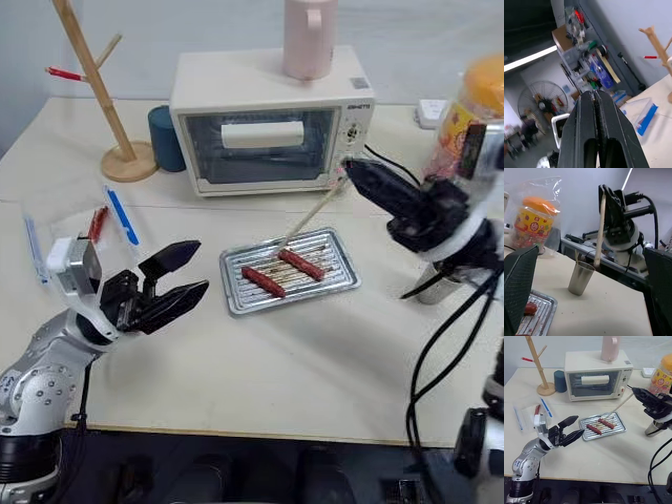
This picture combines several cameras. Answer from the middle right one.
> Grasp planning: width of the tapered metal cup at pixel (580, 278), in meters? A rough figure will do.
0.05m.
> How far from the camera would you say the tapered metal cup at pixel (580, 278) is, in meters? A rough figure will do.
0.43m.
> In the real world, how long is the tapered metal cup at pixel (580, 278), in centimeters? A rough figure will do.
10cm.
